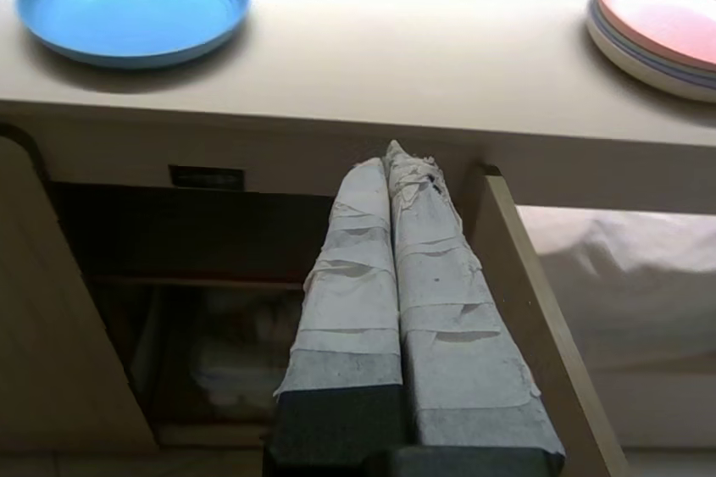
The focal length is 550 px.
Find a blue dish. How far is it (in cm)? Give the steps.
Location: (127, 6)
Endpoints: (17, 6), (247, 6)
Size in the image = 247 − 17 = 230 px
Actual size ≈ 19.6 cm
Distance from the camera = focal length × actual size / size in the image = 550 × 19.6 / 230 = 46.9 cm
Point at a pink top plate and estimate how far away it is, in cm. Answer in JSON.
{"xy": [689, 12], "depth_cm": 59.3}
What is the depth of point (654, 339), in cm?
92.0
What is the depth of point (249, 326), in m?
0.99
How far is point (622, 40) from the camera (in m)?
0.52
